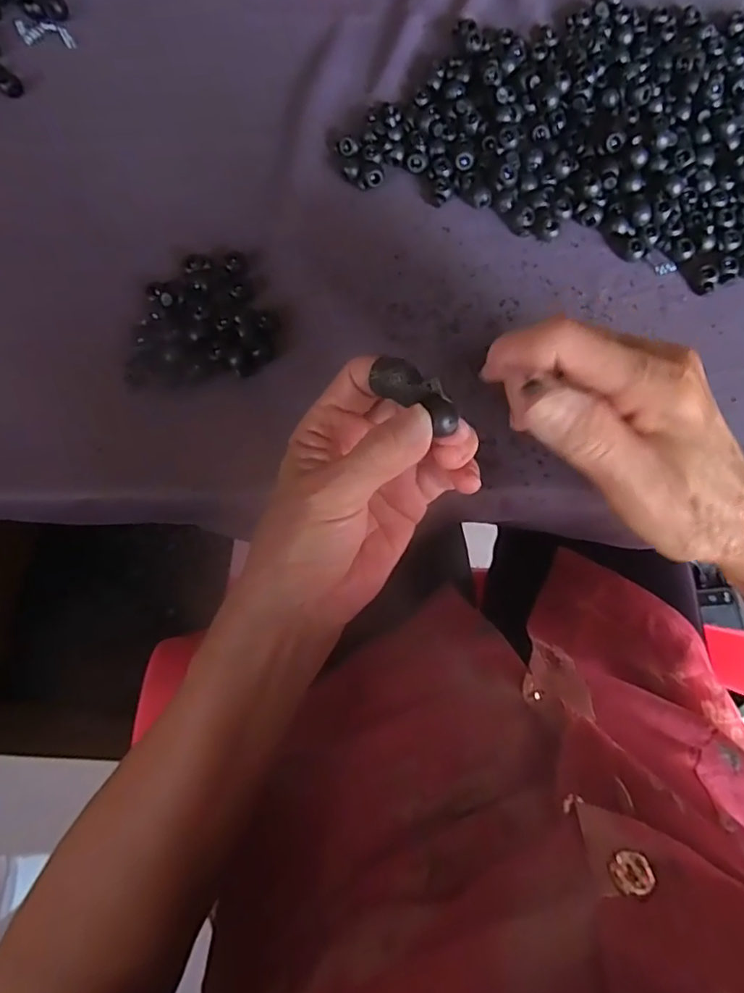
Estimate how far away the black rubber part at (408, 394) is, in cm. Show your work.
Edges: (372, 364), (458, 425)
True size ≈ 4.4 cm
Size in the image = √((458 − 372)² + (425 − 364)²) = 105 px
Focal length ≈ 570 px
Distance = focal length × true size / size in the image = 570 × 4.4 / 105 = 23.9 cm
